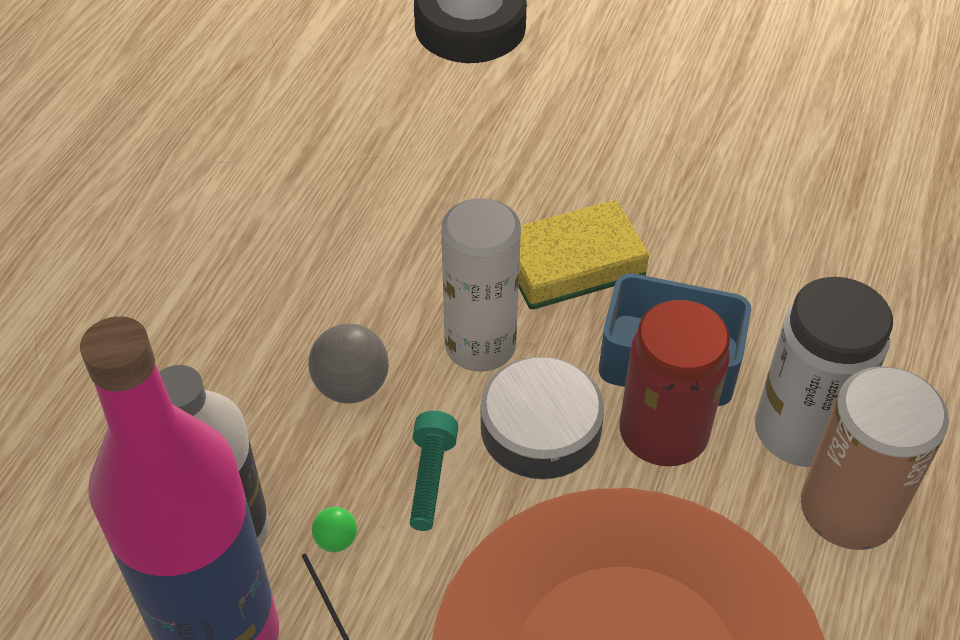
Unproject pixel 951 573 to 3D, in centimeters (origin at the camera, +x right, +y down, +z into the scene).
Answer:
(30.8, 16.6, 83.7)

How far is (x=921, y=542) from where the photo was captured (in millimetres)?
851

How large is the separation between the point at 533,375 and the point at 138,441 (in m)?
0.347

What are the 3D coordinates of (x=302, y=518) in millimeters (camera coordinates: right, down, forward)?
(-119, 134, 862)

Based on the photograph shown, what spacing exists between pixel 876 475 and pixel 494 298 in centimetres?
27.2

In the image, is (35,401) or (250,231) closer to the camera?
(35,401)

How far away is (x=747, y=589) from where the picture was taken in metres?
0.817

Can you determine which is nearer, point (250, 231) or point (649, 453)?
point (649, 453)

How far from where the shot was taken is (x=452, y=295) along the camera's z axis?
879 mm

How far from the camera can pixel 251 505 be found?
80.7cm

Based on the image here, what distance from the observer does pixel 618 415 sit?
36.00 inches

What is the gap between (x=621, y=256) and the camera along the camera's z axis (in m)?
0.972

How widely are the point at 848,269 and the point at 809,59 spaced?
0.823 feet

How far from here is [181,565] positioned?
0.663m

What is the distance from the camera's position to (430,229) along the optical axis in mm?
1026

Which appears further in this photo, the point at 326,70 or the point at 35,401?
the point at 326,70

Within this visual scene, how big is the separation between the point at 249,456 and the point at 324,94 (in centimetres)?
44.4

